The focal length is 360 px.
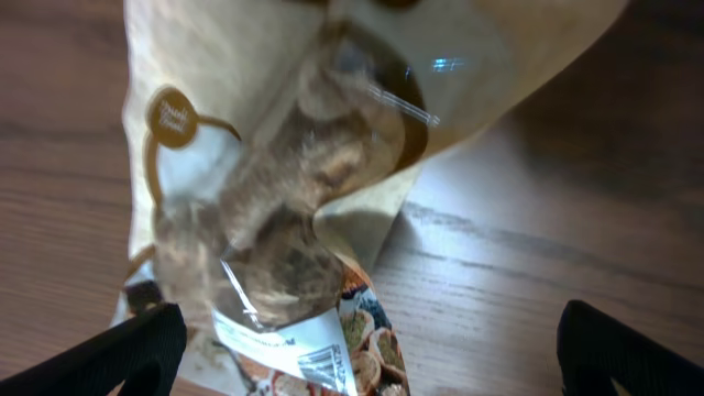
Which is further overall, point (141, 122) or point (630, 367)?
point (141, 122)

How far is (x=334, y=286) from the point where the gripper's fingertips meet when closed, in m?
0.022

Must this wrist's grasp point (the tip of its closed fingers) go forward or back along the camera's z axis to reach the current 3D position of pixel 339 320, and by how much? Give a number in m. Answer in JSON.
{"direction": "forward", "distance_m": 0.020}

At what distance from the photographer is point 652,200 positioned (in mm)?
126

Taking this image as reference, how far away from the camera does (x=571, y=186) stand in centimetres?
12.9

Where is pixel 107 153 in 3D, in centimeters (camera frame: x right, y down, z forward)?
(-11.0, -2.0, 15.8)

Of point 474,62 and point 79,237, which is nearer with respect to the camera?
point 474,62

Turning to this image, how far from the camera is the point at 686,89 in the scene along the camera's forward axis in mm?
111

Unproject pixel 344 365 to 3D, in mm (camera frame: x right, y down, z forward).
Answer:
(-2, 29, 63)

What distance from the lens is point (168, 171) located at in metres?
0.148

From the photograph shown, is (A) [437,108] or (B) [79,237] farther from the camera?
(B) [79,237]

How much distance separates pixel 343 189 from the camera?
108 millimetres

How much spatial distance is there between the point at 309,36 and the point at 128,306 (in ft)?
0.505

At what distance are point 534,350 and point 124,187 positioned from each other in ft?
0.666

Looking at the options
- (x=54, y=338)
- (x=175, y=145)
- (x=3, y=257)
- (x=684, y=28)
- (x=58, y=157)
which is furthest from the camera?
(x=54, y=338)

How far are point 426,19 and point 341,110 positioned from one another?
0.098 feet

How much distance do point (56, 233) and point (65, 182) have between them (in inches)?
1.38

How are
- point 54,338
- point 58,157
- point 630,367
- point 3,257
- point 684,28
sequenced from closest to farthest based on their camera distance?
1. point 630,367
2. point 684,28
3. point 58,157
4. point 3,257
5. point 54,338

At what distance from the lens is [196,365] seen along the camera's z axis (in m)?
0.155

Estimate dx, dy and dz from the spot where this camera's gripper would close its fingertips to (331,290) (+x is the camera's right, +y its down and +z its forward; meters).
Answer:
(-0.006, -0.004, 0.020)

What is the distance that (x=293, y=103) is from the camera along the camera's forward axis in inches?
3.86

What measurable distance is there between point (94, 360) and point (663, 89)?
166mm

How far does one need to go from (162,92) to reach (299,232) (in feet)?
0.256

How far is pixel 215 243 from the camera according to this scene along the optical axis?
0.121 m

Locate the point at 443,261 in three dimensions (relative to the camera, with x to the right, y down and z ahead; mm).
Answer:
(38, 27, 151)

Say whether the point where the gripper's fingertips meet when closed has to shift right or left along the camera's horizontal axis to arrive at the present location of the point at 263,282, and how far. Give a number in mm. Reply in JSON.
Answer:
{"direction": "left", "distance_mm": 27}

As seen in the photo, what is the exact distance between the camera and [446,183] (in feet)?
0.448
